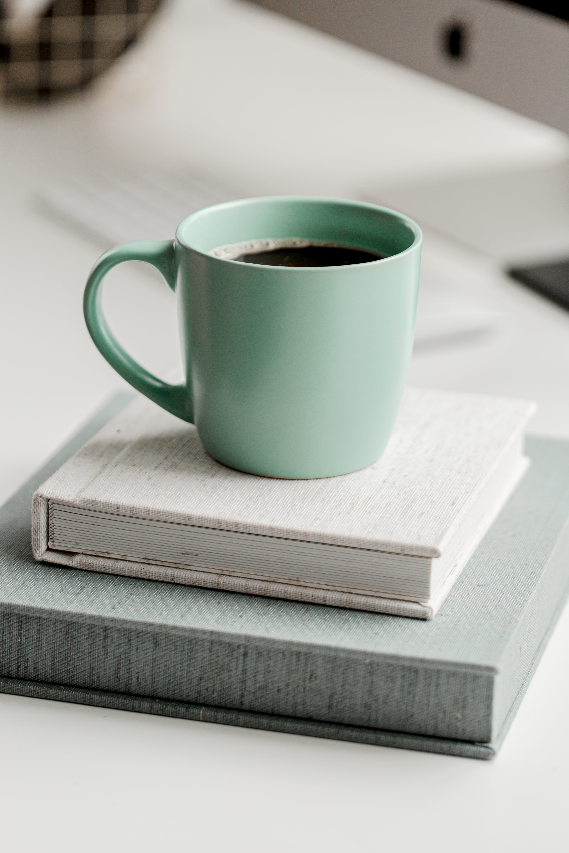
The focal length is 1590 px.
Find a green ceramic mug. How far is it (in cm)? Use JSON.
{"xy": [281, 334], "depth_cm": 54.3}
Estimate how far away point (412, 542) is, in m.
0.526
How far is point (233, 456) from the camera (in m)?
0.571
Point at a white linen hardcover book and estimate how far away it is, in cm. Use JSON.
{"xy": [285, 519], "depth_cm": 54.0}
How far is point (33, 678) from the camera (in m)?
0.551
